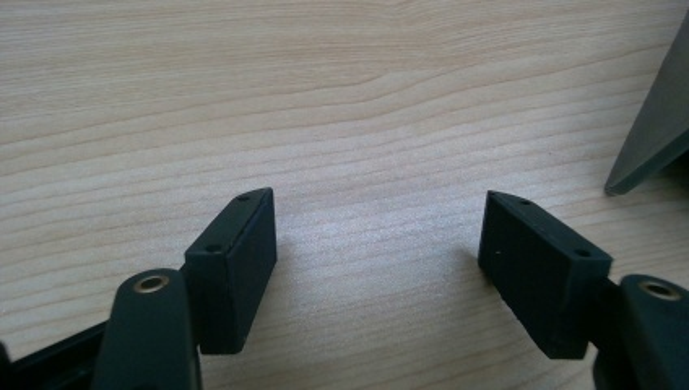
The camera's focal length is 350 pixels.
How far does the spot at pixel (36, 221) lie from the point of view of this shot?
~11.4 centimeters
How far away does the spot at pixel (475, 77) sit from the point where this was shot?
~14.7 centimeters
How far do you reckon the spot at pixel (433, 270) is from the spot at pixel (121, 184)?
~10.8 centimeters
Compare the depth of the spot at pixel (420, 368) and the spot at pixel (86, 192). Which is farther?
The spot at pixel (86, 192)
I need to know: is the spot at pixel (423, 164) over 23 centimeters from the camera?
No
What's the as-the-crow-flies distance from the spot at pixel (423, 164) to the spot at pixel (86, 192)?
~11.6 centimeters
